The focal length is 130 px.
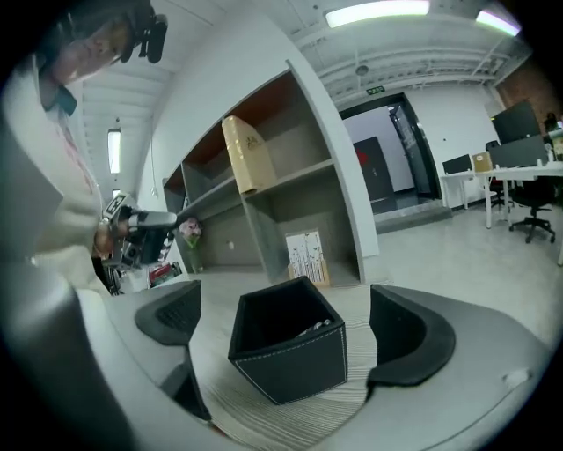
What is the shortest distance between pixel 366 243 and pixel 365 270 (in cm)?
9.2

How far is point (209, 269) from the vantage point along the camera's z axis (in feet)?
2.24

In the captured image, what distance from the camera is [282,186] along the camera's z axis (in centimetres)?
34.4

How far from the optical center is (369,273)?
0.913 ft

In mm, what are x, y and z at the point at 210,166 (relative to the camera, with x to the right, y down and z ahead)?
(-353, -261, 593)

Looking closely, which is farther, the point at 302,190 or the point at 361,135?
the point at 361,135

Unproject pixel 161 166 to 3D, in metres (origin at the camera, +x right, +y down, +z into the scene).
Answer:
(-1.271, -0.564, 1.067)

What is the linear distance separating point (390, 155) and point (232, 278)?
12.314 feet

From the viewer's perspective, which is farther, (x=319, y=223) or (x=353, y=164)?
(x=319, y=223)

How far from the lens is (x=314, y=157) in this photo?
0.38 m

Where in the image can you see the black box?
(287, 352)

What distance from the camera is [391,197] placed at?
278.2 cm

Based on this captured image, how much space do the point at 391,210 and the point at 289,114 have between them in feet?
9.59

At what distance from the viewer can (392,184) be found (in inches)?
100.28

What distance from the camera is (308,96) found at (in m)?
0.23

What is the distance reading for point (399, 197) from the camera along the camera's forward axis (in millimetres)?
2548

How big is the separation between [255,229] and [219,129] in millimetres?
374

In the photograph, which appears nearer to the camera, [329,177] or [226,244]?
[329,177]
